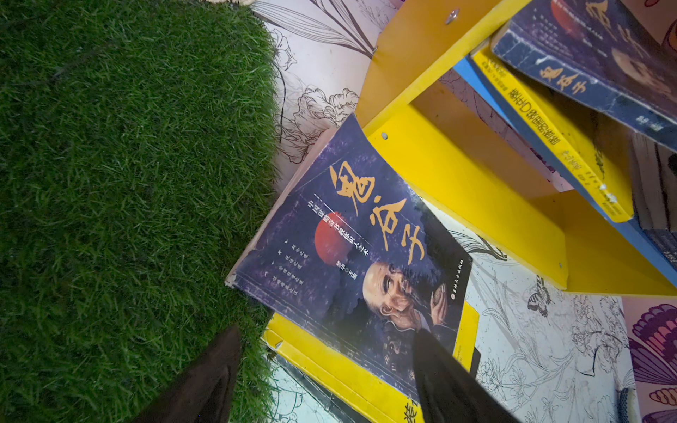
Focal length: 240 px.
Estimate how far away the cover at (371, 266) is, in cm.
20.5
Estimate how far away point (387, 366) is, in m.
0.192
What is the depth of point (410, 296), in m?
0.214
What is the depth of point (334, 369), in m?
0.185
